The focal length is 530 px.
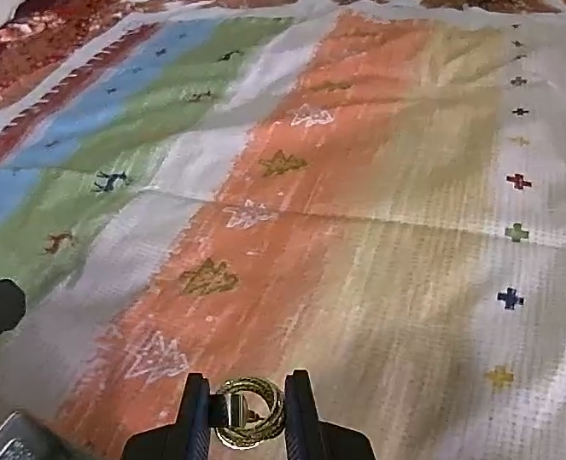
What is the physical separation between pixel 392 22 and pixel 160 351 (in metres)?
0.52

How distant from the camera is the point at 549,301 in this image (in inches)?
10.94

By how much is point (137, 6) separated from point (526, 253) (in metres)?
0.80

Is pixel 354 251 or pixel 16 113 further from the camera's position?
pixel 16 113

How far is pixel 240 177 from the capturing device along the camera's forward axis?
1.385 ft

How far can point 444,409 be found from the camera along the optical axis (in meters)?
0.24

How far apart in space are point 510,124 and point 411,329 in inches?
9.36

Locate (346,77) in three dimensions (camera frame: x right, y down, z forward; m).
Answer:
(0.066, -0.158, 0.526)

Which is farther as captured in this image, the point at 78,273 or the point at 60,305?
the point at 78,273

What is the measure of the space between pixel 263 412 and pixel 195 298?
20.0cm

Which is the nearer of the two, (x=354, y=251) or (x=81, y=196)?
(x=354, y=251)

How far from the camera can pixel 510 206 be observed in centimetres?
34.5

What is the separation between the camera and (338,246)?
0.34 metres

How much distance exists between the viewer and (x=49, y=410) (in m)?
0.27

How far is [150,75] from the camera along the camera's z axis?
0.62m

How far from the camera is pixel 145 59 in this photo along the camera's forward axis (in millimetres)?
668

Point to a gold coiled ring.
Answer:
(251, 430)

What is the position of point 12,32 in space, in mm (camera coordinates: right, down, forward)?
(-522, -399, 881)
